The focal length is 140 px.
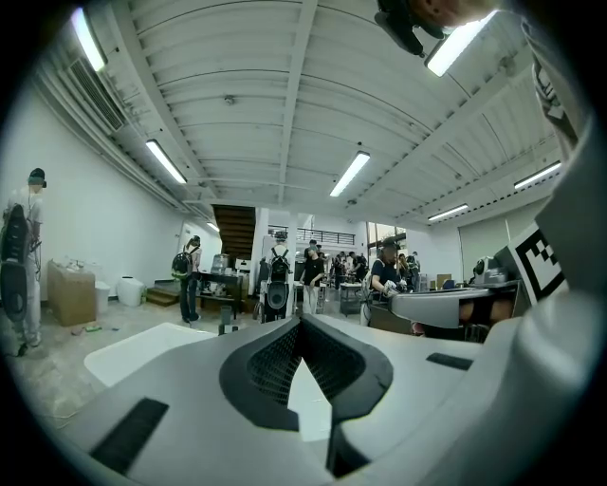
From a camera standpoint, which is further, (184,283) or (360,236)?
(360,236)

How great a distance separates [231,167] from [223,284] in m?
2.64

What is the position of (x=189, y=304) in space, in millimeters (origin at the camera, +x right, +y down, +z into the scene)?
(-2077, 1130, 2086)

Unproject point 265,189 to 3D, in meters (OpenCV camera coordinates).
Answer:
(-0.909, -1.268, 3.243)

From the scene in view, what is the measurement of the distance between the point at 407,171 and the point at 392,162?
0.30 m

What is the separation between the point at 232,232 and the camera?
175.16 inches

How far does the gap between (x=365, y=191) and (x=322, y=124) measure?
76.03 inches

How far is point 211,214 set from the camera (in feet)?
14.68

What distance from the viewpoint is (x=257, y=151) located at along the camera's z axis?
2.06 metres

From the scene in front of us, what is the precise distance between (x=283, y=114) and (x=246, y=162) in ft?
3.97

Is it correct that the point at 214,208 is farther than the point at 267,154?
Yes

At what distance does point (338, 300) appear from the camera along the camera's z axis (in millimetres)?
3704

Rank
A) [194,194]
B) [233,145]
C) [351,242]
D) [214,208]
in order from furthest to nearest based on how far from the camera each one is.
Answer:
1. [351,242]
2. [214,208]
3. [194,194]
4. [233,145]

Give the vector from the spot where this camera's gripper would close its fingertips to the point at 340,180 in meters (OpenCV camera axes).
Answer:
(0.625, -1.087, 2.140)

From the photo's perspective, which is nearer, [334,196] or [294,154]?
[294,154]

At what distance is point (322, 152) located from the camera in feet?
6.71

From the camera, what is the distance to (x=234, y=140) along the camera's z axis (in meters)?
1.78

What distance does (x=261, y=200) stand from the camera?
3454mm

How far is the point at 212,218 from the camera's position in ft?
15.25

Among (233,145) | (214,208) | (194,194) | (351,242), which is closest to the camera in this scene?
(233,145)

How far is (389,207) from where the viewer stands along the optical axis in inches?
144.91

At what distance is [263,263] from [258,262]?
0.32 metres

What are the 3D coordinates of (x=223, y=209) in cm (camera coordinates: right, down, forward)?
(-233.9, -97.1, 382.9)

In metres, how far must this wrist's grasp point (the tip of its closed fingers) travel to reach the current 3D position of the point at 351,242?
5.39

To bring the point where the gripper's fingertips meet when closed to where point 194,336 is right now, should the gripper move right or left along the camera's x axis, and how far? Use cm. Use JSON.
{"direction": "left", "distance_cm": 75.2}

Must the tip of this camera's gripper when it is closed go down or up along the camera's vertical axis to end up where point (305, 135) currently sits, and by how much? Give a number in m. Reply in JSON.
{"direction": "up", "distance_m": 1.561}

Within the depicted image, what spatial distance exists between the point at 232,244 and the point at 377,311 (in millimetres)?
4871
